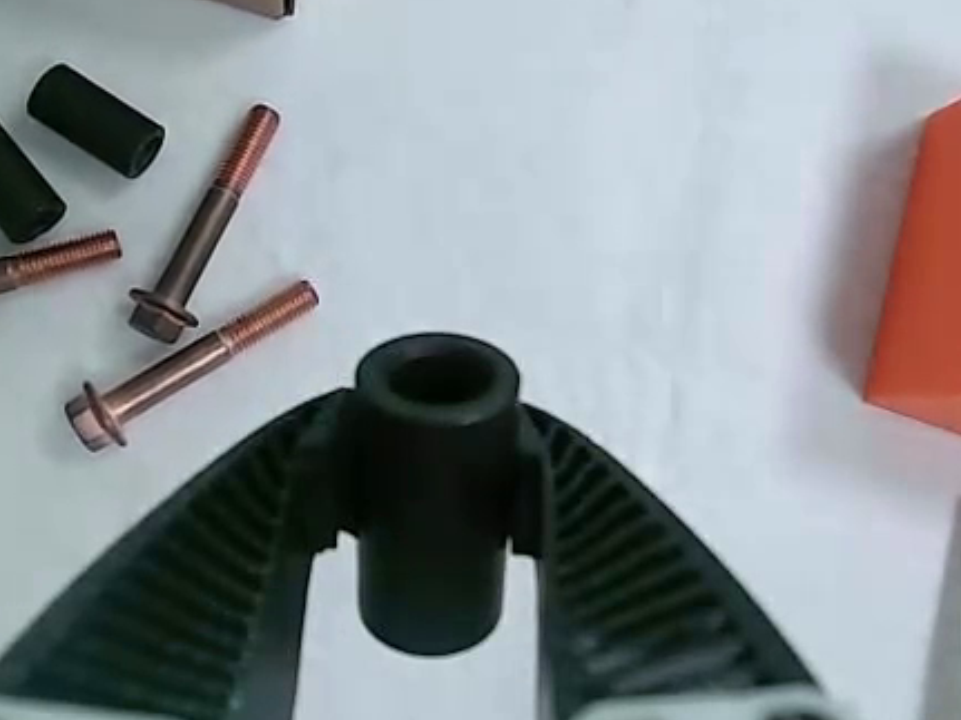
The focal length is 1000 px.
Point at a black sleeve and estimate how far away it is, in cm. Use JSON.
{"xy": [435, 531], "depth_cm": 12.6}
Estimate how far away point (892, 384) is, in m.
0.301
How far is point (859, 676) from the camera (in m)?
0.300
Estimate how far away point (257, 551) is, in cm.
10.2
